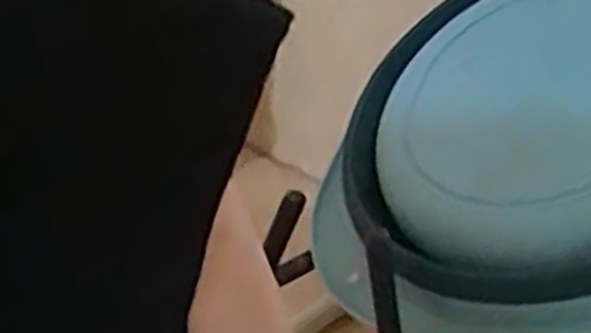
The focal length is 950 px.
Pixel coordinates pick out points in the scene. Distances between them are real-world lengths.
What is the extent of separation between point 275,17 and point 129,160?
0.094 meters

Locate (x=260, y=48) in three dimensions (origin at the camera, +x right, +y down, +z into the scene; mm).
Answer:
(-13, -41, 345)

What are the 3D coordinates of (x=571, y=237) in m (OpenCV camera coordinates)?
(0.197, 0.051, 0.677)

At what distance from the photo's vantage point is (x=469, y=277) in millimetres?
679

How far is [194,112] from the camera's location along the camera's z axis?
0.369m

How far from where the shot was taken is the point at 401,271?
683 mm

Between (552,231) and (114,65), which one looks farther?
(552,231)

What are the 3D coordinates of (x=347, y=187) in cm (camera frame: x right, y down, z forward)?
(4.3, 1.8, 77.8)

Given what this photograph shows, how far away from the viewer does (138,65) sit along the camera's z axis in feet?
1.256

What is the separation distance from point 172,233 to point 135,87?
0.060 meters

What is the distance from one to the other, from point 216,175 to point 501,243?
14.89 inches

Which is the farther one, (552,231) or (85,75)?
(552,231)

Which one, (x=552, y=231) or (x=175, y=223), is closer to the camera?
(x=175, y=223)

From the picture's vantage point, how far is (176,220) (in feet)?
1.253

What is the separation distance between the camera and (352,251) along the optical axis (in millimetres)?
751

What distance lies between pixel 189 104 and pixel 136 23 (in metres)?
0.040

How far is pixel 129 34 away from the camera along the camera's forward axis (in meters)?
0.382

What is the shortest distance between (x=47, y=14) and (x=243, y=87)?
0.104 metres

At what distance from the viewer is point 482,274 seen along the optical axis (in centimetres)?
68.0

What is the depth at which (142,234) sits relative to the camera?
393mm

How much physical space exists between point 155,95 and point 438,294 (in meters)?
0.350
